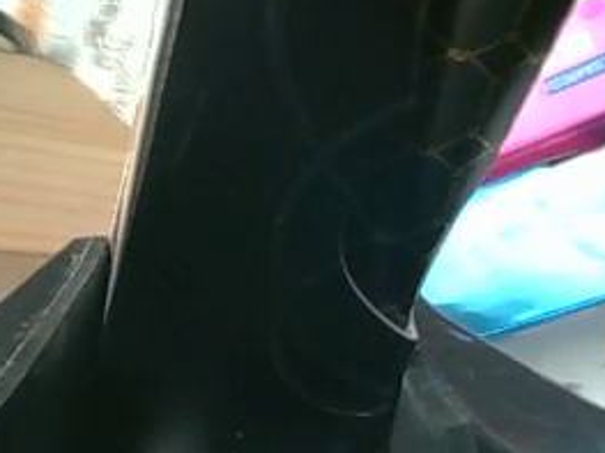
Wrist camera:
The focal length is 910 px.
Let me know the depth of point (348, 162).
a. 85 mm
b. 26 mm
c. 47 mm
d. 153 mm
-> a.
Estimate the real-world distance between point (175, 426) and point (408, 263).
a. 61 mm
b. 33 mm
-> b.
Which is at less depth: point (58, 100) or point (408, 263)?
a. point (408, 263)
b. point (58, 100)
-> a.
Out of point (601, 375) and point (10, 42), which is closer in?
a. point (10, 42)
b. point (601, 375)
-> b.
